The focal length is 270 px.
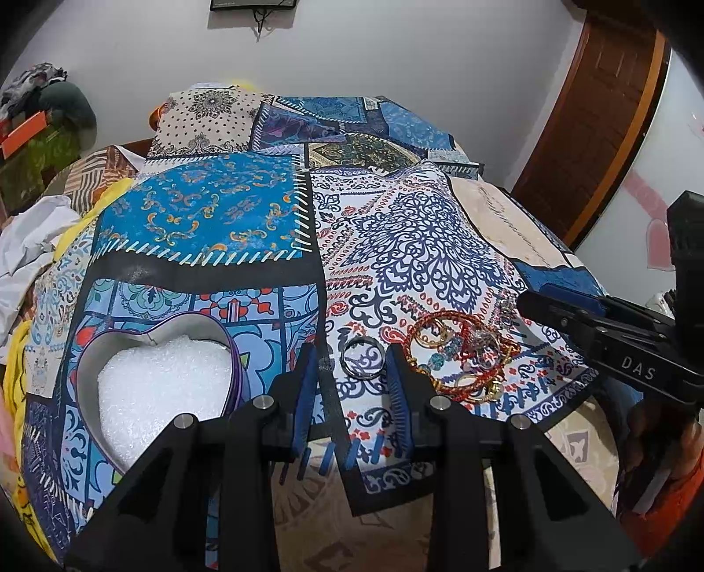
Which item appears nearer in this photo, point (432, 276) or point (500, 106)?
point (432, 276)

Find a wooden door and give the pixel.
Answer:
[594,119]

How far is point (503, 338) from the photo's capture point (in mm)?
143

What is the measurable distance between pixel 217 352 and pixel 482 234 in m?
0.250

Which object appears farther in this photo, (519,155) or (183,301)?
(519,155)

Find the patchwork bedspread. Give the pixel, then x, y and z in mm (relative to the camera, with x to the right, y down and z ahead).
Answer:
(247, 211), at (-97, -66, 228)

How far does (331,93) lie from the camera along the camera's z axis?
1173mm

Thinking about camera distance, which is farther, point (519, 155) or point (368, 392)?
point (519, 155)

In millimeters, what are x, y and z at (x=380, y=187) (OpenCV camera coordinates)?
(31, -107, 285)

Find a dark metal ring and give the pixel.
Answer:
[363,357]

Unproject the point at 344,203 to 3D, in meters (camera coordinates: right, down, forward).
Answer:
(-0.008, -0.082, 0.269)

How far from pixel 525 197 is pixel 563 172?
43.9 centimetres

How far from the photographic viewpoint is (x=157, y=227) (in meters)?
0.190

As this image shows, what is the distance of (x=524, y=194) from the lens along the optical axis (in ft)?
5.813

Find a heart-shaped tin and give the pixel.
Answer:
[88,370]

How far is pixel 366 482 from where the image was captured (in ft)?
0.265

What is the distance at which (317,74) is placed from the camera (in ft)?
3.501

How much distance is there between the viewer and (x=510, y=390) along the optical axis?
11.8 centimetres

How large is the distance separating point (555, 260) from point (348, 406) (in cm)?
32.0

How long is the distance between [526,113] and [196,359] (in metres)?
2.309

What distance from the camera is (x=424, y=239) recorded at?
0.187 metres
